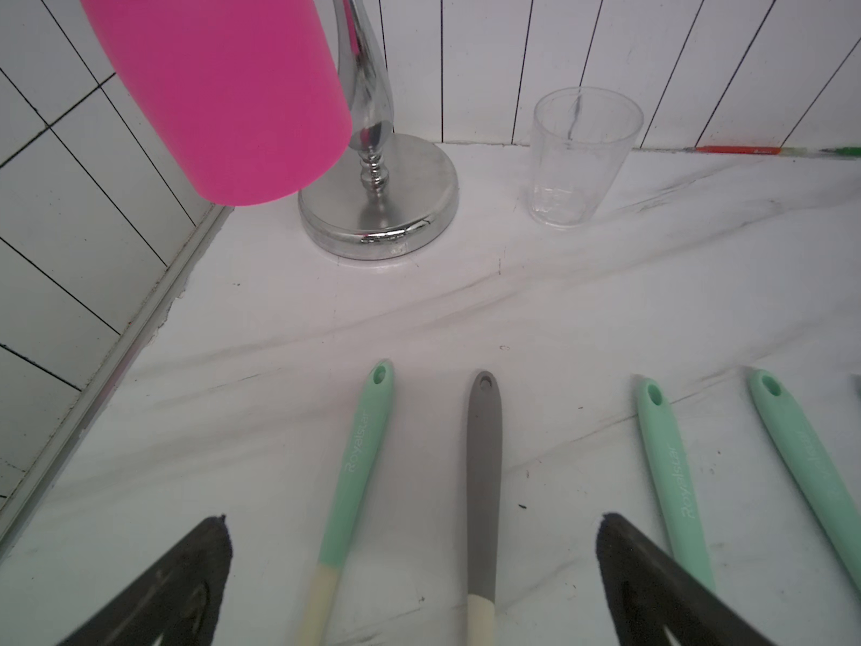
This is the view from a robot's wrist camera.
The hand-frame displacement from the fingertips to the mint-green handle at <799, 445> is 0.21 m to the right, 0.05 m down and 0.08 m forward.
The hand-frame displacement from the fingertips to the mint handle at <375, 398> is 0.02 m to the left, 0.05 m down and 0.12 m forward.
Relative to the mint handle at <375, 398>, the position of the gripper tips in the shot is lower.
